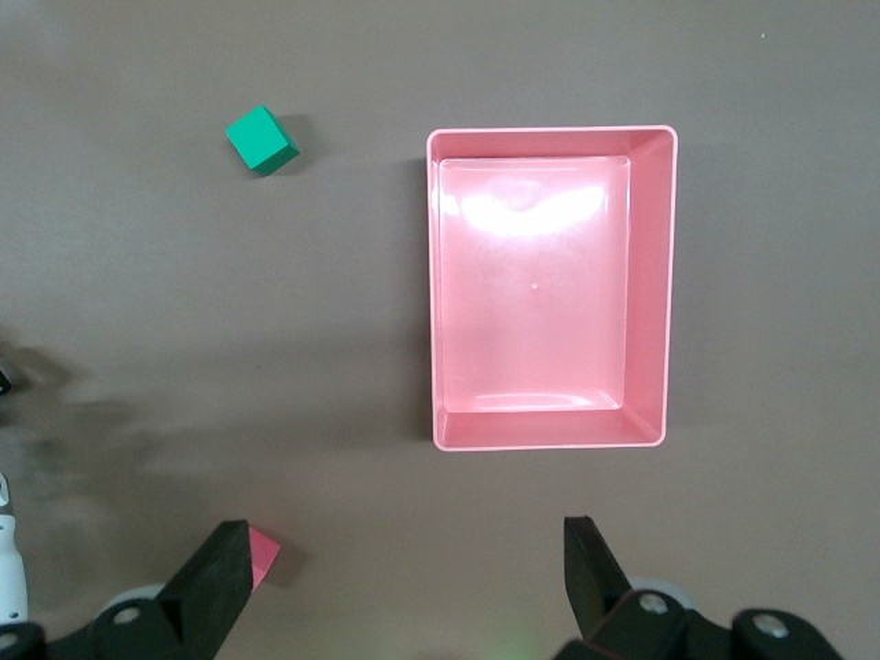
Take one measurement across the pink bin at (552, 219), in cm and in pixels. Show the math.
True size ≈ 32.7 cm
Opposite edges: (551, 127), (557, 446)
Size in pixels = √((557 - 551)² + (446 - 127)²) = 319 px
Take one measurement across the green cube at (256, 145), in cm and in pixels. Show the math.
True size ≈ 5.2 cm
Opposite edges: (242, 155), (282, 127)
Size in pixels = √((282 - 242)² + (155 - 127)²) = 49 px
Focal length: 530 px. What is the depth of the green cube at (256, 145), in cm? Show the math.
Distance from the camera = focal length × true size / size in pixels = 530 × 5.2 / 49 = 56.2 cm
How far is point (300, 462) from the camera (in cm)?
66.1
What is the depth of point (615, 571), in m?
0.12
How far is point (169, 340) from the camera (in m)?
0.64
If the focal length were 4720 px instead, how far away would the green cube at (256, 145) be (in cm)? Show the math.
Distance from the camera = focal length × true size / size in pixels = 4720 × 5.2 / 49 = 500.9 cm
